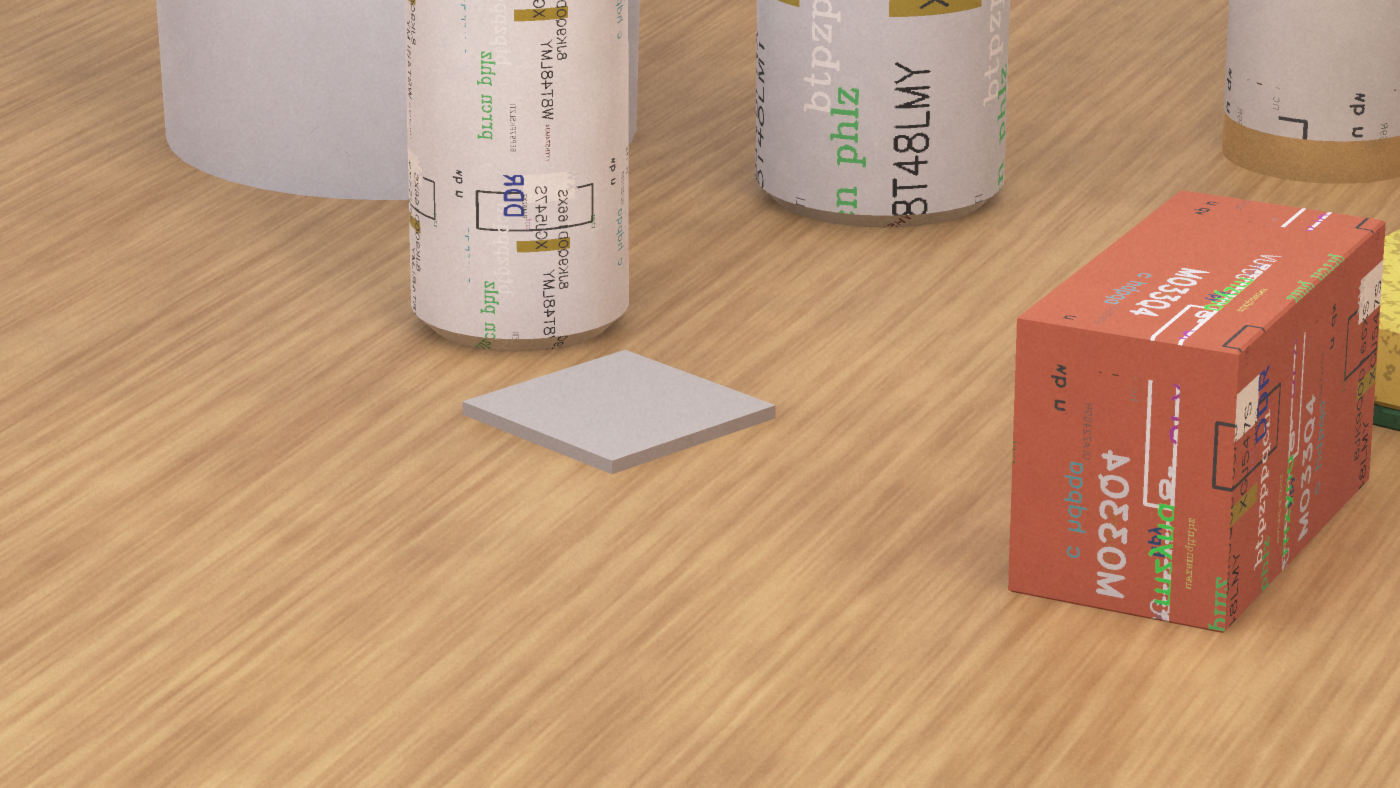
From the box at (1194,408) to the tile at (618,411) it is 0.2 m.
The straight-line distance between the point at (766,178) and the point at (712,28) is 0.2 m.
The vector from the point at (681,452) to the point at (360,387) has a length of 0.1 m.
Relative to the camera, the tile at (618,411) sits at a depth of 1.2 m.
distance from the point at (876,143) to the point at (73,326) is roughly 0.3 m
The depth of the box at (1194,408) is 1.0 m.
